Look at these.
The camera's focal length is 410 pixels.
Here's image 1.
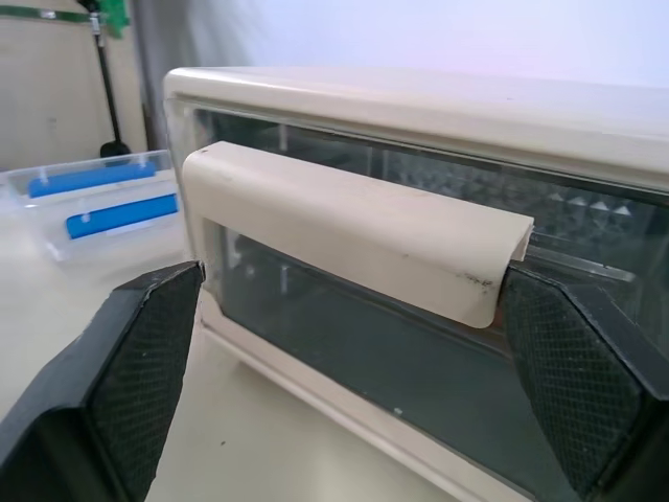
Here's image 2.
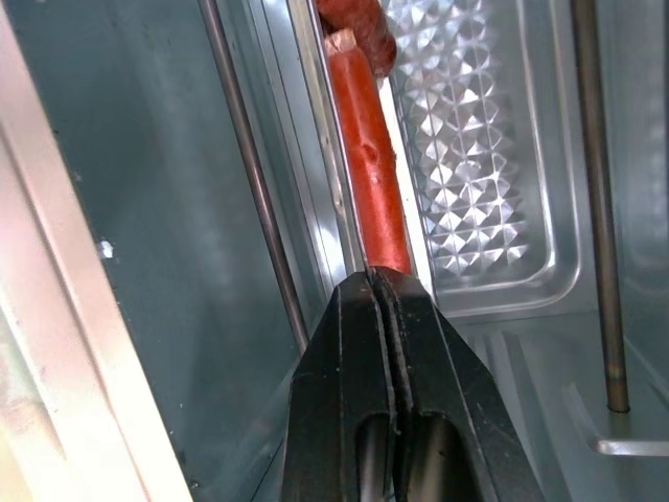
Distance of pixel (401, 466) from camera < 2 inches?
no
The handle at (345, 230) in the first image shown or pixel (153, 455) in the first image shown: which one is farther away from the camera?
the handle at (345, 230) in the first image shown
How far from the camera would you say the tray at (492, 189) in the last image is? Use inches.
~10.5 inches
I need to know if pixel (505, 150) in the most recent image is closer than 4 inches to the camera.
no
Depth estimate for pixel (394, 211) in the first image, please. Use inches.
~4.5 inches
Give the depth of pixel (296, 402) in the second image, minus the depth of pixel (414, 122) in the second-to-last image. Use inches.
-3.2 inches
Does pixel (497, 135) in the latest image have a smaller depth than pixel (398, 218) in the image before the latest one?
no
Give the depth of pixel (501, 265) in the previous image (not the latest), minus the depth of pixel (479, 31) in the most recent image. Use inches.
-5.9 inches
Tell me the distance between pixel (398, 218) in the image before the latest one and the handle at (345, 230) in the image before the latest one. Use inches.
~0.7 inches
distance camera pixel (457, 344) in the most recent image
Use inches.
~2.7 inches
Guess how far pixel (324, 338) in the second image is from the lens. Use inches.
~2.8 inches
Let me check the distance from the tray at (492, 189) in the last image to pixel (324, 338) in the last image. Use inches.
~9.1 inches
